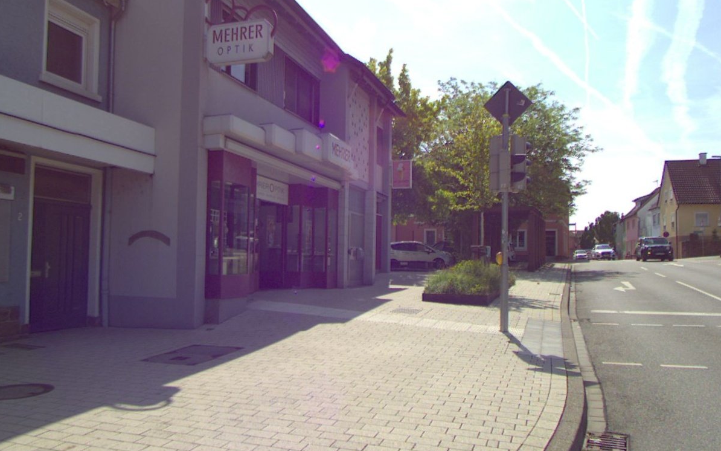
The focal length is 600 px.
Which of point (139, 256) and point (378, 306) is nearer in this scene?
point (139, 256)

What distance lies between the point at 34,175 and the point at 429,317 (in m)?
7.24

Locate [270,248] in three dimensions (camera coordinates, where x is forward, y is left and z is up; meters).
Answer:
(15.08, 2.30, -0.55)

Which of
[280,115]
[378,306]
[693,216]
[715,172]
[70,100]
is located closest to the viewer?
[70,100]

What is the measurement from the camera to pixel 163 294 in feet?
33.6

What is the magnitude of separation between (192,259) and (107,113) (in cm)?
317

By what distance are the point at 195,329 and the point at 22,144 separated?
156 inches

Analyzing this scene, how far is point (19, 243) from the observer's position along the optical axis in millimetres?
8854

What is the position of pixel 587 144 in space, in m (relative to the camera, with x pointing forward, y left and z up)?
(35.81, -12.85, 4.42)

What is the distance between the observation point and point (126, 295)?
10507 millimetres

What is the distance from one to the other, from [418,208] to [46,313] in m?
19.2

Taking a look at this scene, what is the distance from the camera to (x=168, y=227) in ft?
33.7

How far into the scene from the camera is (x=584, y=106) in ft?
111

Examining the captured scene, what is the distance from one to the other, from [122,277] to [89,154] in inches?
104

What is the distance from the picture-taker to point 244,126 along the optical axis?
10.3 meters

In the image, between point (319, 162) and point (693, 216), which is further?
point (693, 216)

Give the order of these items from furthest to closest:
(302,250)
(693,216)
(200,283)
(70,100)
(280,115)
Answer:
1. (693,216)
2. (302,250)
3. (280,115)
4. (200,283)
5. (70,100)

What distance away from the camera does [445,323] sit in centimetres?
1072

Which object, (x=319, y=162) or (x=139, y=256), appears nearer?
(x=139, y=256)

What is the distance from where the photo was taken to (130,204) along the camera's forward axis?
10583mm

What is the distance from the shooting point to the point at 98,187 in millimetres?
10567

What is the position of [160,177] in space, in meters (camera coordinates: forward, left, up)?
(10.36, 3.56, 0.82)

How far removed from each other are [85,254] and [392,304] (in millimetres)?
6127
